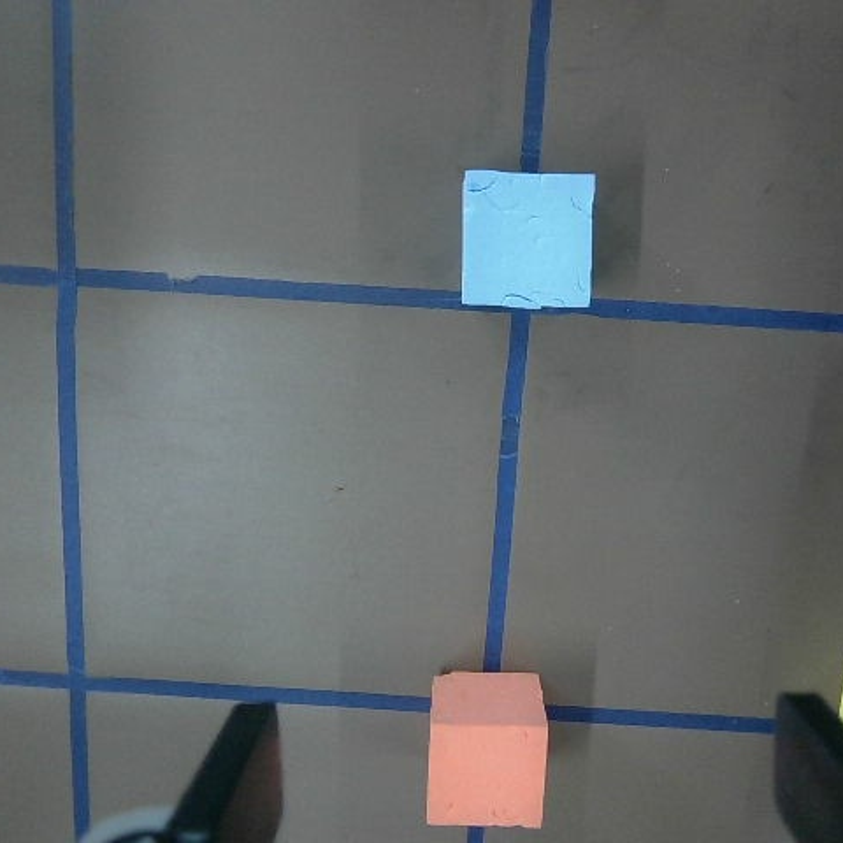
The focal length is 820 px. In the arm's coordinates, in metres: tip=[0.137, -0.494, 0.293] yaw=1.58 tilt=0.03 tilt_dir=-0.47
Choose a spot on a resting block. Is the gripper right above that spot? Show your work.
Resting block: at (487, 756)
Where the gripper would land: (491, 453)
Gap right in the image ≈ -0.005 m
Gap up in the image ≈ -0.150 m
Image right, in the arm's axes = (cos(yaw), sin(yaw)) = (cos(1.58), sin(1.58)) = (-0.009, 1.000)
Image up, in the arm's axes = (-sin(yaw), cos(yaw)) = (-1.000, -0.009)
Move = gap right × image right + gap up × image up = -0.005 × (-0.009, 1.000) + (-0.150) × (-1.000, -0.009) = (0.150, -0.004) m
Goal = tip + move = (0.137, -0.494) + (0.150, -0.004) = (0.287, -0.498) m
Distance to move = √(0.150² + (-0.004)²) = 0.150 m
Lined up (within 0.02 m)? 0.150 ≥ 0.02, so no
